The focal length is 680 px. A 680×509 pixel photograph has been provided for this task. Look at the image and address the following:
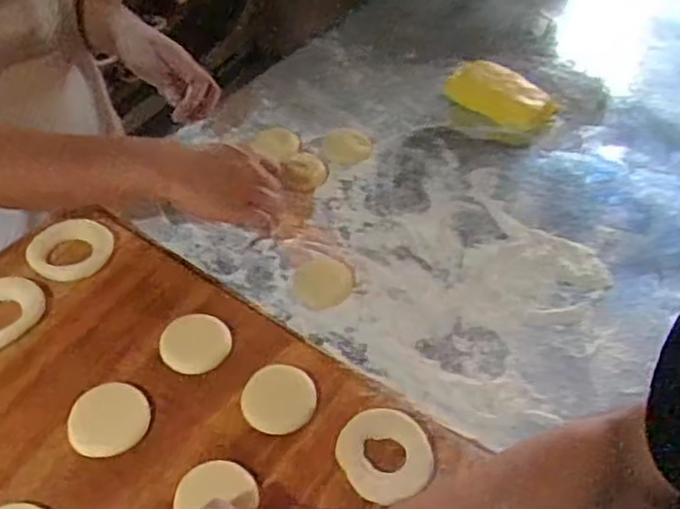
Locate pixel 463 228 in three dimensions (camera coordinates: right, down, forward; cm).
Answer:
(14.6, -3.1, 80.9)

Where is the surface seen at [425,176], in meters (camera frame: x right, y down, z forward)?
(0.109, -0.099, 0.874)

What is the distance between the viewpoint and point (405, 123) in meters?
0.943

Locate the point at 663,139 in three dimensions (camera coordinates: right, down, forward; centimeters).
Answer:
(45.2, -16.1, 95.6)

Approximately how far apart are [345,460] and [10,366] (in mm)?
317

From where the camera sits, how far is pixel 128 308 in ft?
2.217

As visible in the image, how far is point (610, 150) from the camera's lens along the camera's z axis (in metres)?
0.920

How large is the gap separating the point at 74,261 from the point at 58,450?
0.699 feet

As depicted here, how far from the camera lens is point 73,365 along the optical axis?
2.067ft

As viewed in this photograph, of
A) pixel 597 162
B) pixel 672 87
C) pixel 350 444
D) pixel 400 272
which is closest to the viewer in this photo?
pixel 350 444

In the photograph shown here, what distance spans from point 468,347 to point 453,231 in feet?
0.535

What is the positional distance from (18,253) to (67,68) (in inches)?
10.56

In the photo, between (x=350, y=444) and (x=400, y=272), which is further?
(x=400, y=272)

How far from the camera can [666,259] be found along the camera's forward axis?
78.6 centimetres

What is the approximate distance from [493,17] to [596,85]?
21.8cm

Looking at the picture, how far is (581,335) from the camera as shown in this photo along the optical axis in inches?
27.91

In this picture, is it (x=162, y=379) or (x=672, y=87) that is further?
(x=672, y=87)

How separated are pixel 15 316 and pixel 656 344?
2.102 ft

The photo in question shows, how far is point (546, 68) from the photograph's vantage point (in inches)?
40.30

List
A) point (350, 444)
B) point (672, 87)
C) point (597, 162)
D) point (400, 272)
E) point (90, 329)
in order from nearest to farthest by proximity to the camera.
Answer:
point (350, 444)
point (90, 329)
point (400, 272)
point (597, 162)
point (672, 87)

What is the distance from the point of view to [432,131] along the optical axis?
3.083 ft

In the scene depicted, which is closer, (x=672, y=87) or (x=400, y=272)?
(x=400, y=272)

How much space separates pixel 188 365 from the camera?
628mm
